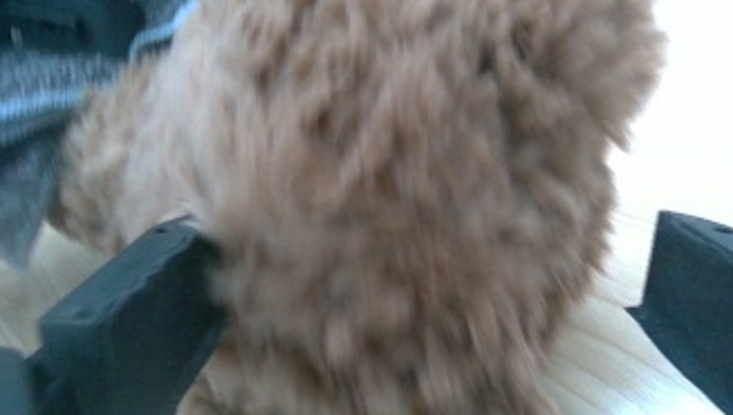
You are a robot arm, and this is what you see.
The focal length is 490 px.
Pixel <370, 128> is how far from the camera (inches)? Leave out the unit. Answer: 3.1
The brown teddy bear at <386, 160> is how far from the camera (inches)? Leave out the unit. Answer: 3.1
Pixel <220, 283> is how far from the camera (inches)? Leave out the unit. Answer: 3.5
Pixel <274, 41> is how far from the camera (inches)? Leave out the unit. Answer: 3.2
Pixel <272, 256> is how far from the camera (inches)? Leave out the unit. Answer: 3.4
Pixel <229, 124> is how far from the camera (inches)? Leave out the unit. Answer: 3.4
